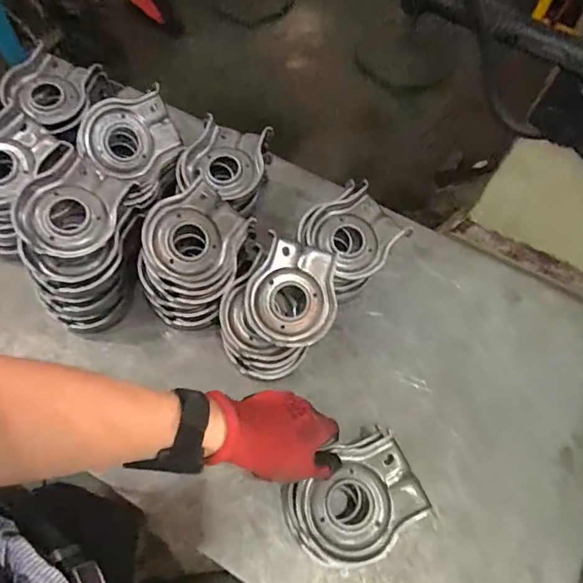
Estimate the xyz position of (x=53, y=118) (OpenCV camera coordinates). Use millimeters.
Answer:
(-330, -240, 642)

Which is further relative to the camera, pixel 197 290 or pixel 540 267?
pixel 540 267

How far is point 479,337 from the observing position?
598 mm

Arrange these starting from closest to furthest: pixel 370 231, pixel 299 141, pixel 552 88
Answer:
pixel 552 88 → pixel 370 231 → pixel 299 141

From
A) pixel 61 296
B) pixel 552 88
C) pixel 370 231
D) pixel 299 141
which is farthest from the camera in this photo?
pixel 299 141

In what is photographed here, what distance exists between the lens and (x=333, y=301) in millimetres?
527

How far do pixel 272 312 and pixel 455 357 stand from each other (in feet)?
0.796

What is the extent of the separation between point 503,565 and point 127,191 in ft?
1.904

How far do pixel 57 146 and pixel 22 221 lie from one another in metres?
0.113

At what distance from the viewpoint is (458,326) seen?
23.78 inches

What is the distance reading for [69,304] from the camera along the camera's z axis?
0.530m

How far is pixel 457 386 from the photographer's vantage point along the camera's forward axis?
1.881ft

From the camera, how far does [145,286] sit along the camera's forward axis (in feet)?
1.784

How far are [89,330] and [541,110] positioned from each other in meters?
0.569

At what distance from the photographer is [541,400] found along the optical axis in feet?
1.824

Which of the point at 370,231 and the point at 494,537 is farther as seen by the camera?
the point at 370,231

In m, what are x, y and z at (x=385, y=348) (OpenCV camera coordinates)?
(0.120, 0.073, 0.594)

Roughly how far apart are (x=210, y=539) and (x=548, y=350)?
1.507ft

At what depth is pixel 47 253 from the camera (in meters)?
0.501

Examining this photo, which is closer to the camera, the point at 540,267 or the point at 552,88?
the point at 552,88

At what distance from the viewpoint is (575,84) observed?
441 millimetres

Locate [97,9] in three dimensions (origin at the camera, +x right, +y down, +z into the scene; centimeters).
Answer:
(-81.3, -118.4, 194.6)

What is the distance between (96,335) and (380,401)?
1.186ft
